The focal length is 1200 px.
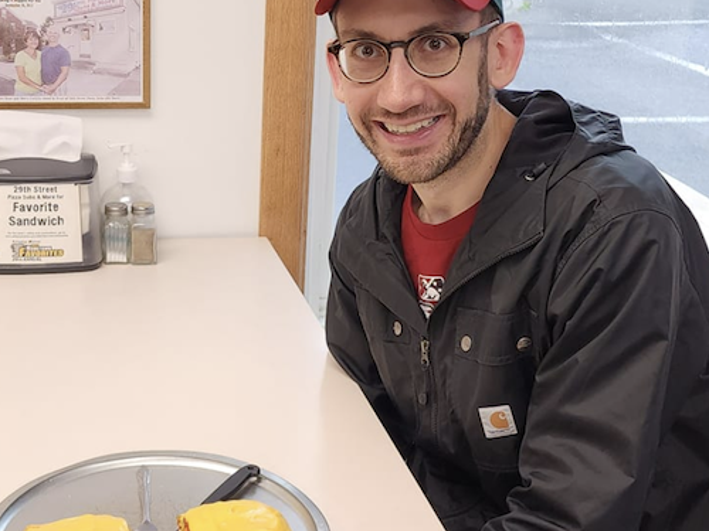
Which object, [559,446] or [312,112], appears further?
[312,112]

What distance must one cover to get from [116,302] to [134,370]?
250 mm

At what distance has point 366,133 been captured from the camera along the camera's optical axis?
1.47 metres

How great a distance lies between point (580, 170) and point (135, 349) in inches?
24.3

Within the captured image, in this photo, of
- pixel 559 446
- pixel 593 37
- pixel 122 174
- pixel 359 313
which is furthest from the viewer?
pixel 593 37

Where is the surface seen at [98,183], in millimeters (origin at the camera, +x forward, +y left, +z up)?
(1973, 425, 137)

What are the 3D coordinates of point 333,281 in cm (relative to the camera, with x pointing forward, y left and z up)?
(167, 3, -2)

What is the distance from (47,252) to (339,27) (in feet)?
2.12

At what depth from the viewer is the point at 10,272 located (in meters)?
1.83

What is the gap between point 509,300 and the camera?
1.37 meters

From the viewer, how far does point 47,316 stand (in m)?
1.67

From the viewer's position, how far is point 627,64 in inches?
100

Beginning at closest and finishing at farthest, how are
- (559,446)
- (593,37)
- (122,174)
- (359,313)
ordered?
1. (559,446)
2. (359,313)
3. (122,174)
4. (593,37)

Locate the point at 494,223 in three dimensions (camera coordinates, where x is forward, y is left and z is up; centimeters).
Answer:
(139, -16, 5)

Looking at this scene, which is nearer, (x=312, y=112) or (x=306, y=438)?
(x=306, y=438)

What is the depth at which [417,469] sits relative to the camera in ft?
5.24

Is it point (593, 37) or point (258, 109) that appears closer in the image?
point (258, 109)

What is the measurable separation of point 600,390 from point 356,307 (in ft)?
1.42

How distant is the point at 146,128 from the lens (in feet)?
6.55

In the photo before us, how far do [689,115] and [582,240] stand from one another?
4.63ft

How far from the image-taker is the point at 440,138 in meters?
1.42

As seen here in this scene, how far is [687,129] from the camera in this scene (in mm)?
2638

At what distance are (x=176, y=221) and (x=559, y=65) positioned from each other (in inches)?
35.8
